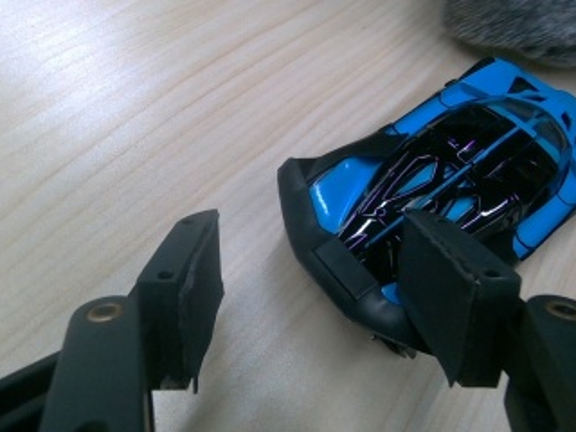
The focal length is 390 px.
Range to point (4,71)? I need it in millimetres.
166 millimetres
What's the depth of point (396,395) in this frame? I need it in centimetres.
11.8 centimetres
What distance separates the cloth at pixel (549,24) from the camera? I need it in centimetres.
18.6 centimetres
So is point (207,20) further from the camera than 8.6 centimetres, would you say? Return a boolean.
True
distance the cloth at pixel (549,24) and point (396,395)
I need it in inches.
7.2 inches
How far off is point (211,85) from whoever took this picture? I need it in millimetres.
175 millimetres
